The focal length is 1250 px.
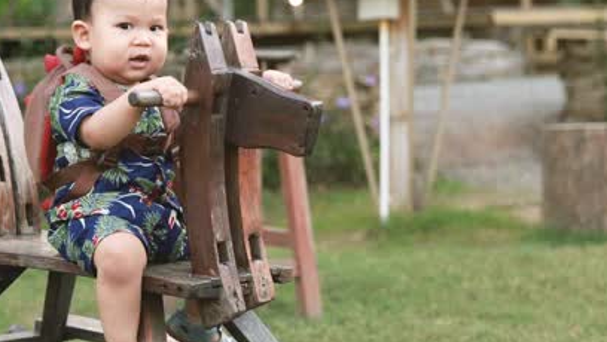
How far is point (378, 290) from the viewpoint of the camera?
574 cm

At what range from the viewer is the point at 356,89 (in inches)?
423

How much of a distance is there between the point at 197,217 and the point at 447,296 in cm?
308

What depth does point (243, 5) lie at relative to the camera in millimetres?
16589

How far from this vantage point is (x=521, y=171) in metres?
11.1

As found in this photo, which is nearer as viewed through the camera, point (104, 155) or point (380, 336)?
point (104, 155)

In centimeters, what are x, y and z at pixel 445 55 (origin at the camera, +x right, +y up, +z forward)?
(159, 129, 1409)

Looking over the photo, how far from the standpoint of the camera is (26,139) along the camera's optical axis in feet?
10.2

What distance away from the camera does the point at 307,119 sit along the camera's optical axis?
255cm

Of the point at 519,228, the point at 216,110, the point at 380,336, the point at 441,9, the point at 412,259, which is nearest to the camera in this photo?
the point at 216,110

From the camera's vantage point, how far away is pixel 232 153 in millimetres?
2737

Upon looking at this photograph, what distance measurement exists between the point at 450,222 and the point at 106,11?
5.16m

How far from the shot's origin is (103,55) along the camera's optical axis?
2925mm

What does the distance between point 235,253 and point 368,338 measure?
6.94 ft

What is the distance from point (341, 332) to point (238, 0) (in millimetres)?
12104

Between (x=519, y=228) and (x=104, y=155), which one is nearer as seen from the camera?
(x=104, y=155)

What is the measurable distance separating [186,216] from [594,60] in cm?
1006

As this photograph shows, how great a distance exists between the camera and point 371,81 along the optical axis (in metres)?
10.3

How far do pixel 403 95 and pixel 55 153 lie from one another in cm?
518

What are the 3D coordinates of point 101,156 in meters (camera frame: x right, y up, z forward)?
(-0.47, 0.03, 2.92)

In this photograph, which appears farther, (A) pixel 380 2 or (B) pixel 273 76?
(A) pixel 380 2

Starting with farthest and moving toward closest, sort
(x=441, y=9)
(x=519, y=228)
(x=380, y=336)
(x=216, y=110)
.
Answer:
(x=441, y=9), (x=519, y=228), (x=380, y=336), (x=216, y=110)

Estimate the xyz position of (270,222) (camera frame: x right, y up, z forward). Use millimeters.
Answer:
(-223, -341, 8299)
